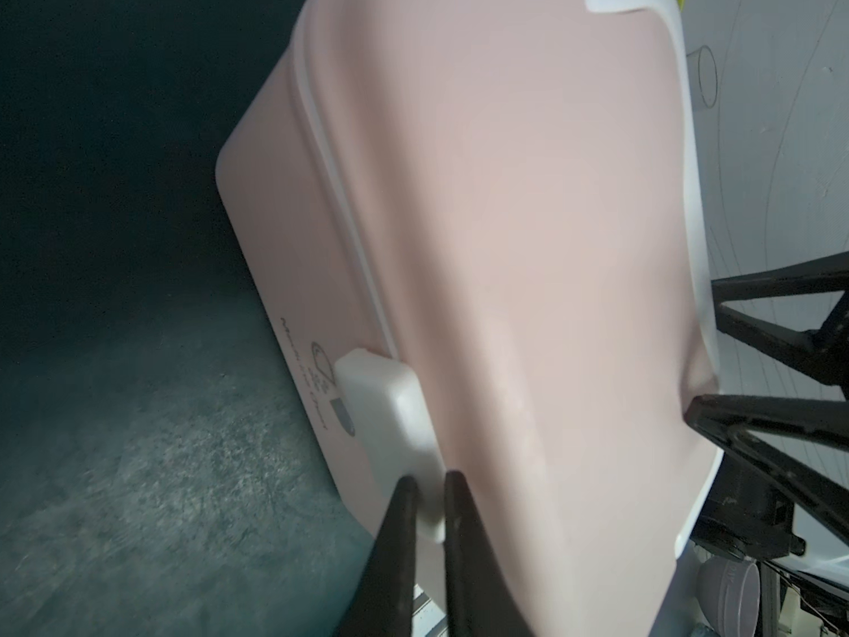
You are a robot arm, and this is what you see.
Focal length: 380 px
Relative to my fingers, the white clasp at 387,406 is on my left.
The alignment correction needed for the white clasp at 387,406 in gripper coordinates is 0.011 metres to the left and 0.023 metres up.
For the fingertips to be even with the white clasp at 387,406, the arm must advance 0.008 metres.
